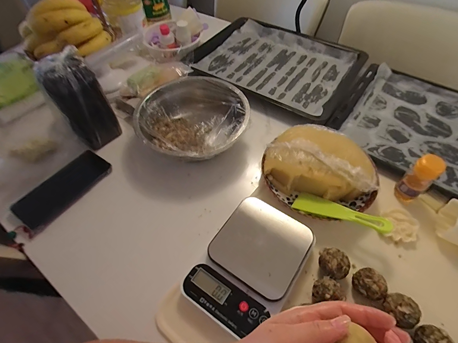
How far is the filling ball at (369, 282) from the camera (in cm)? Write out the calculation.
Endpoints: (351, 284), (387, 284)
Actual size ≈ 4.9 cm
Size in pixels = 387 - 351 = 36 px
Focal length ≈ 260 px
Depth = focal length · actual size / size in pixels = 260 · 4.9 / 36 = 35.4 cm
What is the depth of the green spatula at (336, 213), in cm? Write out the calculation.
Endpoints: (295, 199), (392, 230)
Actual size ≈ 15.8 cm
Size in pixels = √((392 - 295)² + (230 - 199)²) = 102 px
Depth = focal length · actual size / size in pixels = 260 · 15.8 / 102 = 40.3 cm
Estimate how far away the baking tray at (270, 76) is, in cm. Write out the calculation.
Endpoints: (207, 40), (344, 100)
Actual size ≈ 37.6 cm
Size in pixels = √((344 - 207)² + (100 - 40)²) = 150 px
Depth = focal length · actual size / size in pixels = 260 · 37.6 / 150 = 65.2 cm
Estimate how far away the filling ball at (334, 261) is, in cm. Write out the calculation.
Endpoints: (335, 247), (335, 280)
Actual size ≈ 4.6 cm
Size in pixels = 280 - 247 = 33 px
Depth = focal length · actual size / size in pixels = 260 · 4.6 / 33 = 36.2 cm
